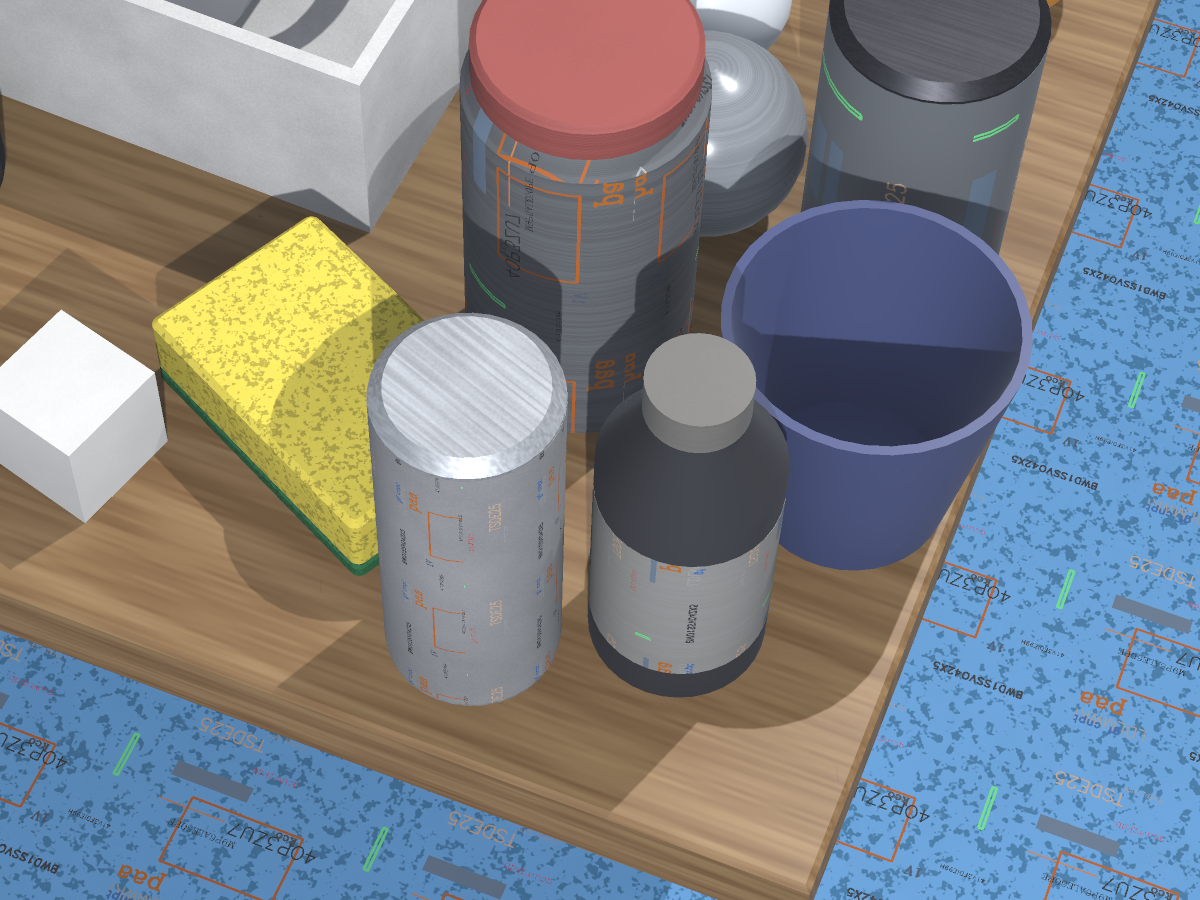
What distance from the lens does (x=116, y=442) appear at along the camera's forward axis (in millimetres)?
865

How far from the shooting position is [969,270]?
33.16 inches

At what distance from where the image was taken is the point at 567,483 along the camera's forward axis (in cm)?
88.9

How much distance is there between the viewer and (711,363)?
0.758m

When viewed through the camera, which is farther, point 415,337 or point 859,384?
point 859,384

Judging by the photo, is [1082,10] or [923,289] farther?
[1082,10]

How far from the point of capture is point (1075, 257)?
6.652 feet

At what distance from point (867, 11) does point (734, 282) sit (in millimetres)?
90

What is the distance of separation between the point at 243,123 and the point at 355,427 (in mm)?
122

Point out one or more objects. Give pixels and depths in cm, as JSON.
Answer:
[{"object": "cup", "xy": [876, 369], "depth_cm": 89.1}, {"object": "can", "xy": [469, 504], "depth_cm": 74.6}]

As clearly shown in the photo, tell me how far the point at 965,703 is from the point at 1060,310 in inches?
12.80

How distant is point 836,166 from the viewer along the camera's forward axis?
87.1 cm

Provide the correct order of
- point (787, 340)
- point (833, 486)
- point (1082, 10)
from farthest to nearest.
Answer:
point (1082, 10) → point (787, 340) → point (833, 486)

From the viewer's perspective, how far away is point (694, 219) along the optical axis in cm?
83.5

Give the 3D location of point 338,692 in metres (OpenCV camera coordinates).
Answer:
(-0.078, 0.072, 0.847)

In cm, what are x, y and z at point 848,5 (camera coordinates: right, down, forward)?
(7.3, -13.1, 83.7)

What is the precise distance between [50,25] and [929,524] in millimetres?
327

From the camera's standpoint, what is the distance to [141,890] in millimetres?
1746
